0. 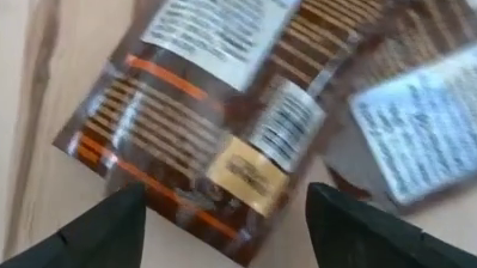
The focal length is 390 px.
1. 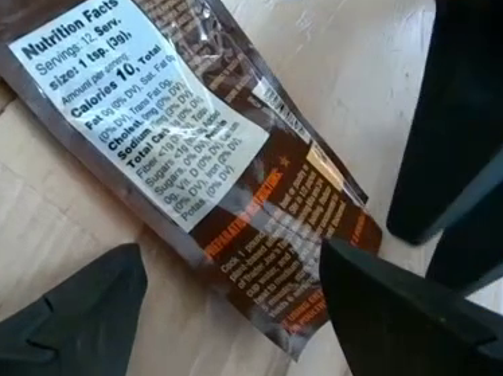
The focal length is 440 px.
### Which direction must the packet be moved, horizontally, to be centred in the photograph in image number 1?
right

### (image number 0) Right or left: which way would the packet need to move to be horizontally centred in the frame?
left

